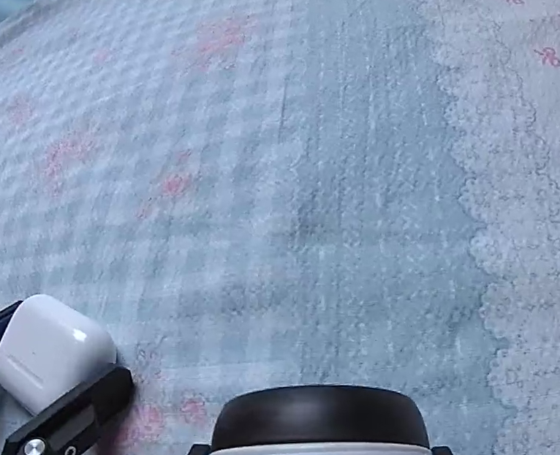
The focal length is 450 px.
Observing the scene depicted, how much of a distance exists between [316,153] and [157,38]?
6.68 inches

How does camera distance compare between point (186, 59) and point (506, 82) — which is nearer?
point (506, 82)

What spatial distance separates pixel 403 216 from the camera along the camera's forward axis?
150 mm

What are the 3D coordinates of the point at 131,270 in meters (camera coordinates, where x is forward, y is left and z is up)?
(0.173, 0.060, -0.015)

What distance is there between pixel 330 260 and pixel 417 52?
4.57 inches

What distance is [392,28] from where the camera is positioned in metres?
0.21

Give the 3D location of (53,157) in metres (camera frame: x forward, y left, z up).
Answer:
(0.239, 0.131, 0.048)

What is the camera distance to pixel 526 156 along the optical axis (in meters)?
0.15

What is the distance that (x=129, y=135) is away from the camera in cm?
22.2

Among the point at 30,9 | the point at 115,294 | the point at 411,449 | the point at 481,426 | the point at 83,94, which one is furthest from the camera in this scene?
the point at 30,9

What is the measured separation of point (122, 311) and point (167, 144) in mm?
84

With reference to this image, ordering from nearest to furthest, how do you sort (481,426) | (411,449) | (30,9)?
(411,449) < (481,426) < (30,9)

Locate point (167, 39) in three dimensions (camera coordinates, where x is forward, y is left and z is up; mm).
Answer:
(269, 73, 126)

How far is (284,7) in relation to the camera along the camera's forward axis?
24.8 cm

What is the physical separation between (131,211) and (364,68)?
0.12 m

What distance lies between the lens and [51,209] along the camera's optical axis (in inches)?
8.38

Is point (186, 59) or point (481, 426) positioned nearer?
point (481, 426)

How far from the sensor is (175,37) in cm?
26.6

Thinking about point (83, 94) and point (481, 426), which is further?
point (83, 94)

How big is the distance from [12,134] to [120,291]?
197 millimetres

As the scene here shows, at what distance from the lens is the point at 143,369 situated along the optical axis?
0.486ft

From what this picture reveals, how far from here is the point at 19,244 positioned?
0.21 m

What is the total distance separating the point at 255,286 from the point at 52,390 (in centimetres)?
8.3
